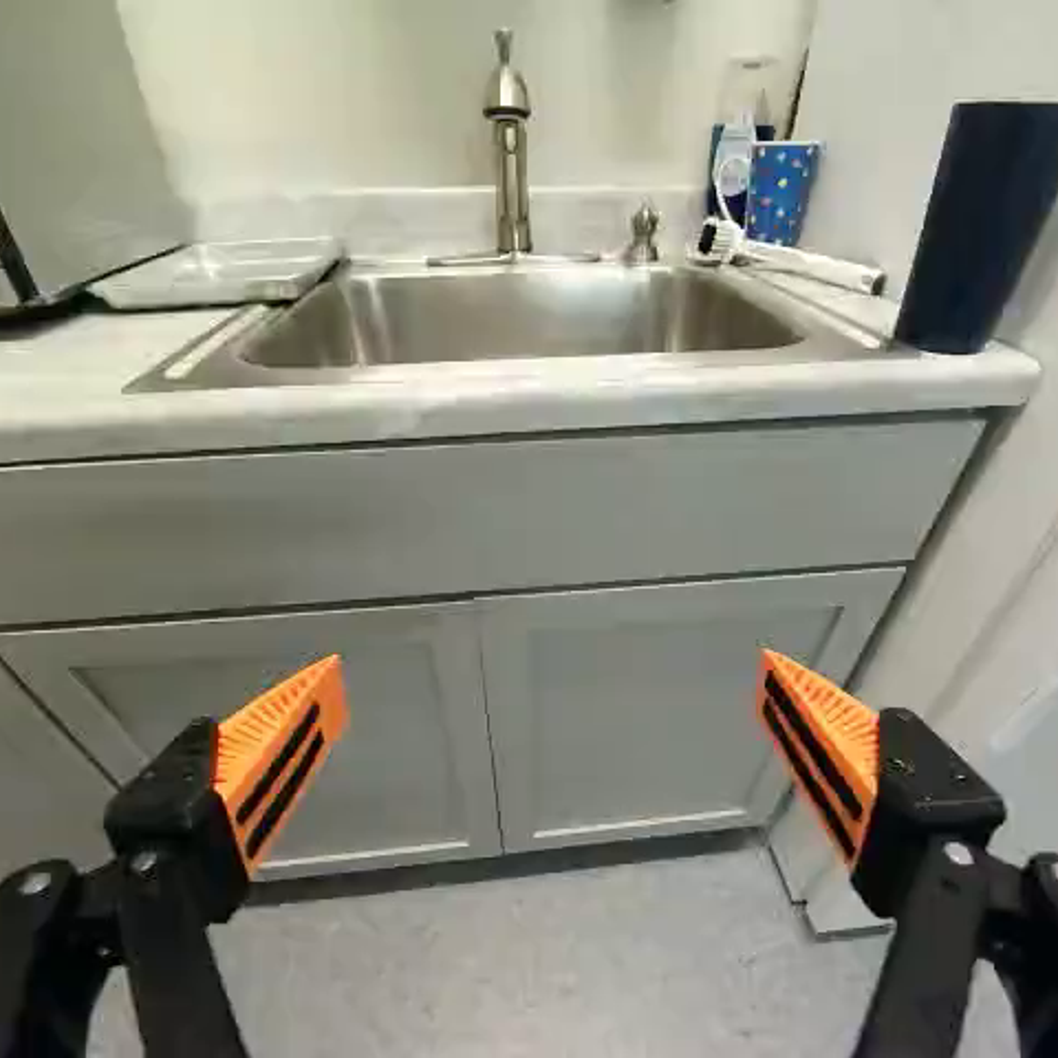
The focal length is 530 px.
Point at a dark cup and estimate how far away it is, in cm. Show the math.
Location: (1008, 153)
Endpoints: (931, 195), (1034, 241)
Apparent size = √((1034 - 931)² + (241 - 195)²) = 113 px
Physical size ≈ 8.0 cm
Distance from the camera = focal length × physical size / apparent size = 530 × 8.0 / 113 = 37.5 cm
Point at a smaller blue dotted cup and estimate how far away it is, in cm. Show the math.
Location: (783, 164)
Endpoints: (750, 188), (807, 194)
Apparent size = √((807 - 750)² + (194 - 188)²) = 57 px
Physical size ≈ 7.7 cm
Distance from the camera = focal length × physical size / apparent size = 530 × 7.7 / 57 = 71.6 cm
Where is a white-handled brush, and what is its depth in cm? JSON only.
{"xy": [726, 243], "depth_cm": 73.4}
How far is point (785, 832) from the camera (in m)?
0.856
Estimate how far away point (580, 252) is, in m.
0.864
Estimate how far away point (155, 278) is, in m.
0.625
